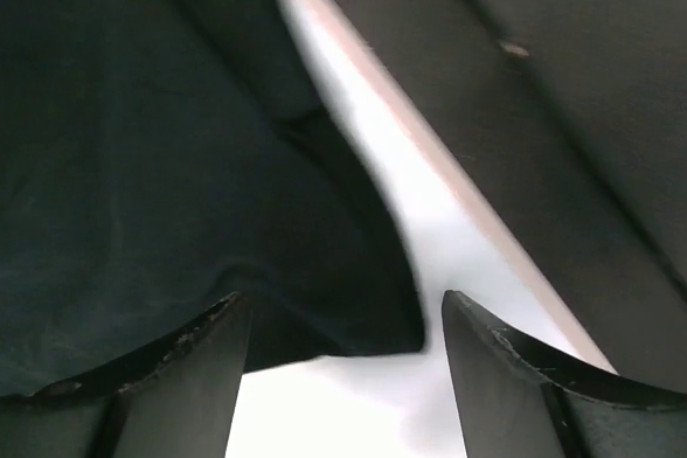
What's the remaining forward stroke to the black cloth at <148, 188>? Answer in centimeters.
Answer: 4.9
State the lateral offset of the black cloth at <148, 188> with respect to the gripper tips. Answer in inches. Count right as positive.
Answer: -3.0
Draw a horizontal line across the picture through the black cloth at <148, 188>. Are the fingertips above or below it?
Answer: below
